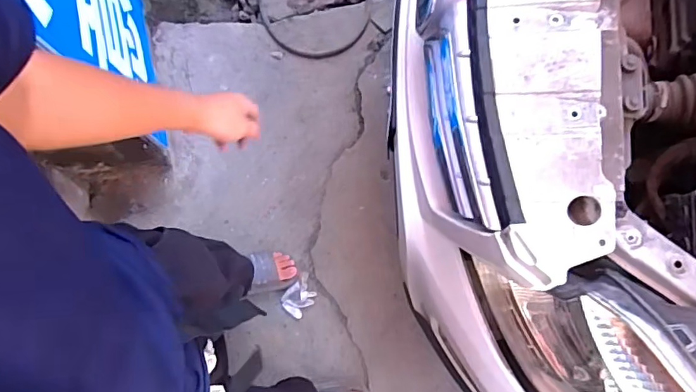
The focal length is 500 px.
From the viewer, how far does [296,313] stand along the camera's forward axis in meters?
1.418

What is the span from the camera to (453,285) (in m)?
0.889

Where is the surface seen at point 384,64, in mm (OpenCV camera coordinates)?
(113, -413, 1606)

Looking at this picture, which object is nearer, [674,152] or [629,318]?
[629,318]

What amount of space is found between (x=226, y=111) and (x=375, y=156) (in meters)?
0.913

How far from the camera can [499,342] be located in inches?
33.32

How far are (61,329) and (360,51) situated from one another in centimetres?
144.6

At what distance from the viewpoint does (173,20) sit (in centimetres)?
164.3

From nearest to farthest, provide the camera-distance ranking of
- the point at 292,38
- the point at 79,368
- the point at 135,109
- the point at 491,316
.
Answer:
the point at 79,368 → the point at 135,109 → the point at 491,316 → the point at 292,38

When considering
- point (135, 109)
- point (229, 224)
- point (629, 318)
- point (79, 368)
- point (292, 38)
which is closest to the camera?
point (79, 368)

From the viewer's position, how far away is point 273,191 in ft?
4.972

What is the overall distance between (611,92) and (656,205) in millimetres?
249

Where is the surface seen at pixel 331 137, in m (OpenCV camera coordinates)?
(-0.054, -0.180, 1.565)

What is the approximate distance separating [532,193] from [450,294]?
288mm

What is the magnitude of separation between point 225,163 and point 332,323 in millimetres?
585

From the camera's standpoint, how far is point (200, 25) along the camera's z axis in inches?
64.67

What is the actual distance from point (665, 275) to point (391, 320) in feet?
2.820

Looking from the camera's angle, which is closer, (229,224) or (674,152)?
(674,152)

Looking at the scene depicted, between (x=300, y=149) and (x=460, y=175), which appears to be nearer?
(x=460, y=175)

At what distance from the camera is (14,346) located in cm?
24.7

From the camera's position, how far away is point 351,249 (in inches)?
58.00

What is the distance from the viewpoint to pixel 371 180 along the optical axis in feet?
4.979

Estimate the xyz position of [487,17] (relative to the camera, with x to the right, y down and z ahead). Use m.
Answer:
(0.199, -0.255, 0.744)
